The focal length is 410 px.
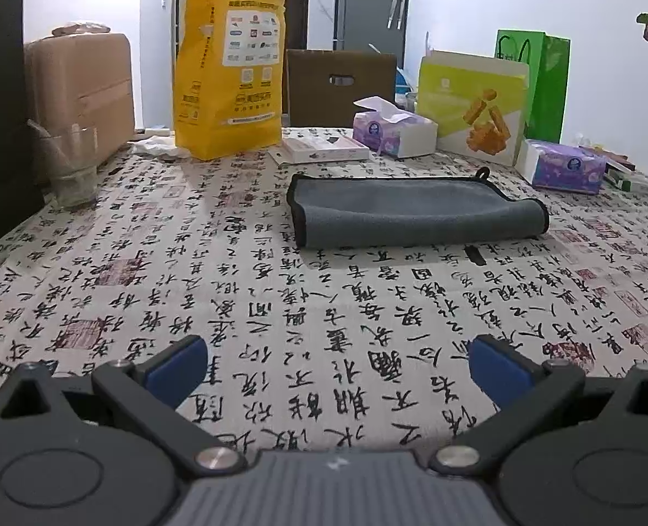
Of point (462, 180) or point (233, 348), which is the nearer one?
point (233, 348)

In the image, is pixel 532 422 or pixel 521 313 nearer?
pixel 532 422

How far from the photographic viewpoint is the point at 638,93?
76.7cm

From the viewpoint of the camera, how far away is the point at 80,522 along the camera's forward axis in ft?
0.133

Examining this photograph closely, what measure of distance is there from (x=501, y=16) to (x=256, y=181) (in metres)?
1.556

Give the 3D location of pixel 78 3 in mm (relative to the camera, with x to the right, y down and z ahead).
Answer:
(-1817, -1837, 2140)

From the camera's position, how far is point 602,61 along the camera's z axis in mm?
890

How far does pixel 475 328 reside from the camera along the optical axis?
30.5 centimetres

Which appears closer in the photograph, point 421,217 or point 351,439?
point 351,439

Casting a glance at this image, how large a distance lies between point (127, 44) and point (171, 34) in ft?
10.032

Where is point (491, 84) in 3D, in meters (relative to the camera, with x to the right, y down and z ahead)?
(0.304, -0.322, 0.654)

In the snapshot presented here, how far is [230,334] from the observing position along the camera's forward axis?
29.5cm

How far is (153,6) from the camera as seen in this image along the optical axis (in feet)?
8.368

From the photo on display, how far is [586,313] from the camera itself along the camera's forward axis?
31.6 centimetres

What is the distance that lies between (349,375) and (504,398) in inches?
6.28

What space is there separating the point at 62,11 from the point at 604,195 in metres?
3.352

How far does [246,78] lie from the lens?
62.0 cm
